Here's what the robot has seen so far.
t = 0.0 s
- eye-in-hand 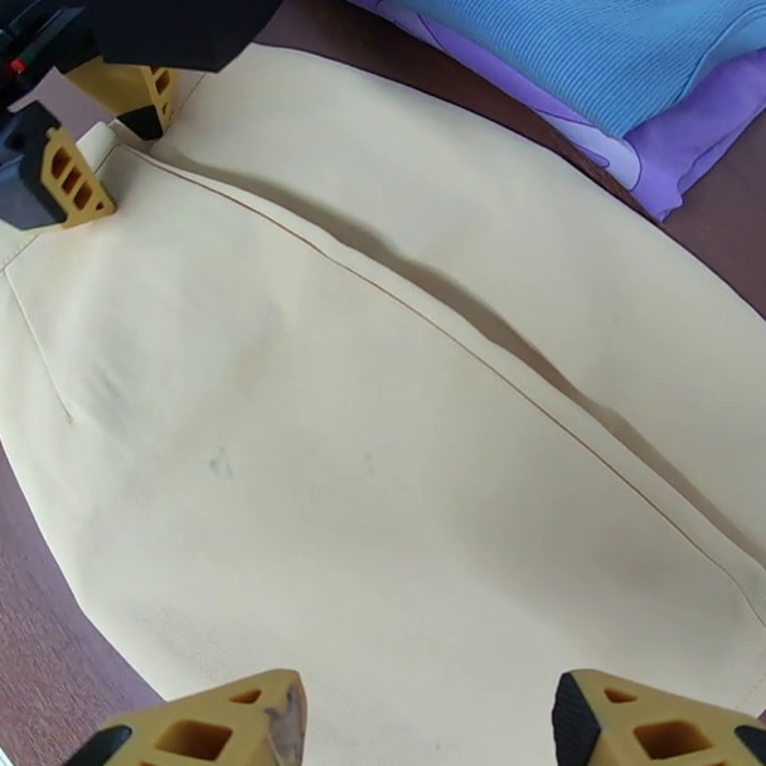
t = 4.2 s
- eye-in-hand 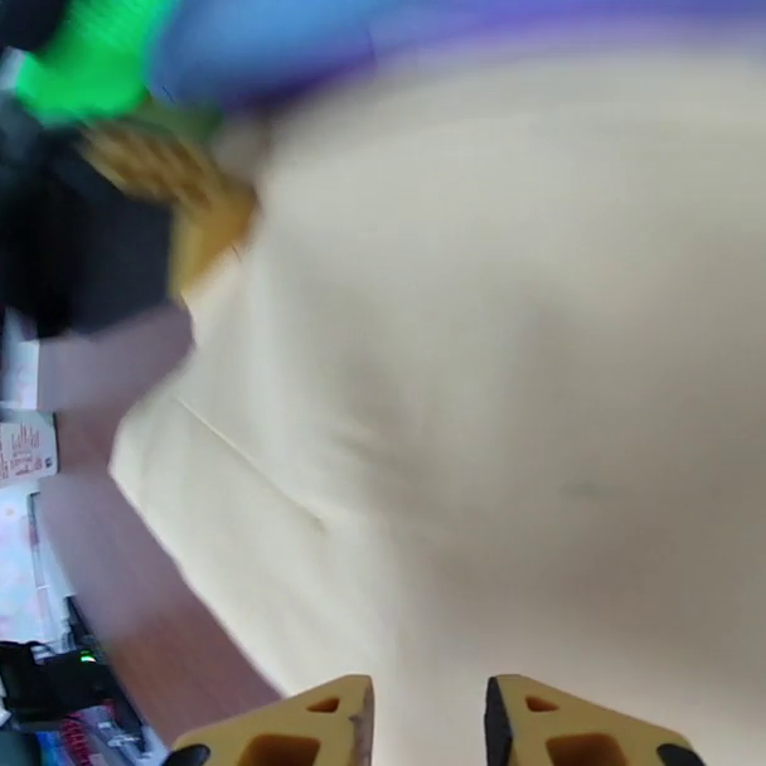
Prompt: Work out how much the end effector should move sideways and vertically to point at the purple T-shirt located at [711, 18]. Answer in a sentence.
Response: It needs 6.3 centimeters to the right and 13.2 centimeters up.

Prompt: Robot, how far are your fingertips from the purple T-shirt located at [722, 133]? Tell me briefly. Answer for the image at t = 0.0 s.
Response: Estimated at 20.9 centimeters.

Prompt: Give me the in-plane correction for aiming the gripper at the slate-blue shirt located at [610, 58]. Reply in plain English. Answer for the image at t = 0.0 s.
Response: Needs 5.1 centimeters to the right and 12.6 centimeters up to point at the slate-blue shirt located at [610, 58].

